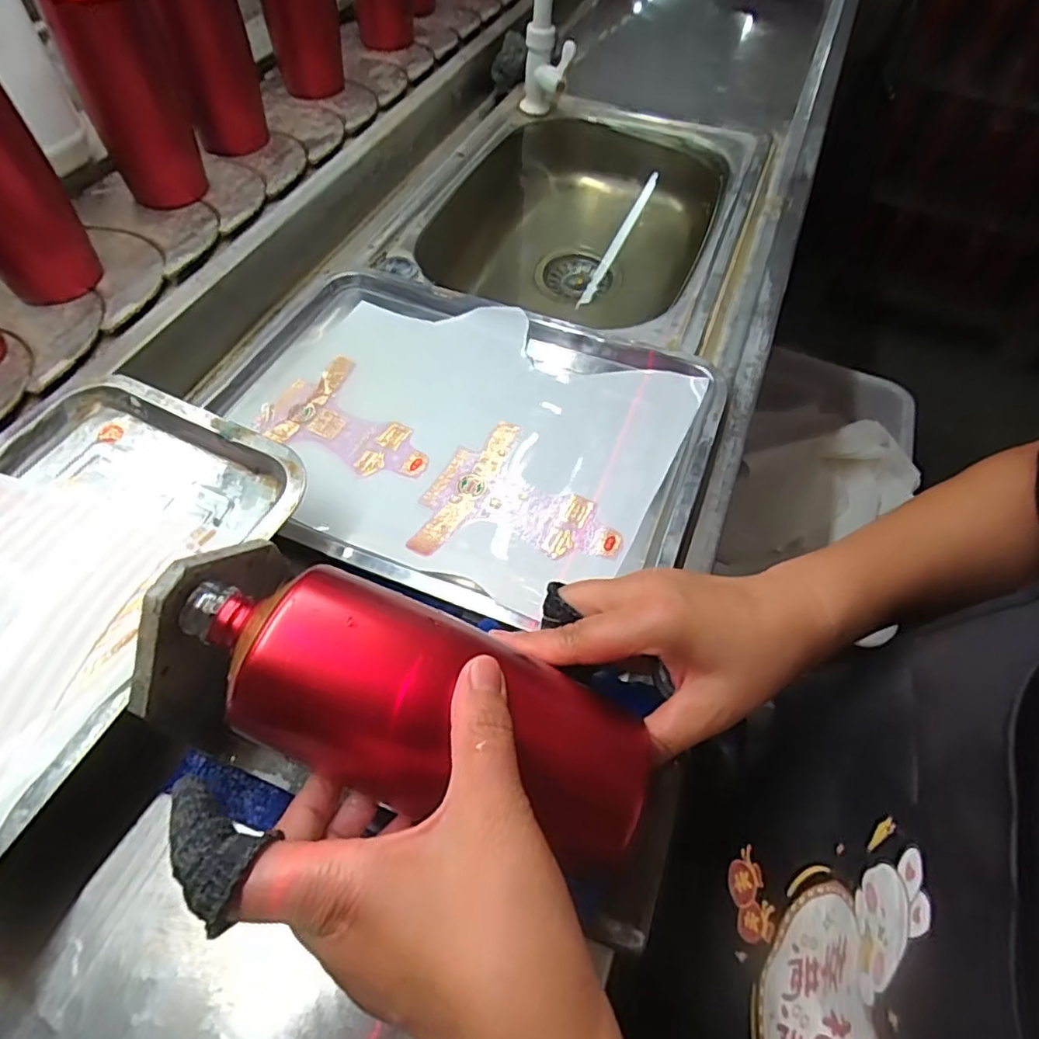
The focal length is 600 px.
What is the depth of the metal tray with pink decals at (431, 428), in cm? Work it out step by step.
Endpoints: (201, 393), (684, 536)
Real size ≈ 39.1 cm
Size in pixels = sqrt((684 - 201)^2 + (536 - 393)^2) = 504 px
Distance = focal length * real size / size in pixels = 600 * 39.1 / 504 = 46.5 cm
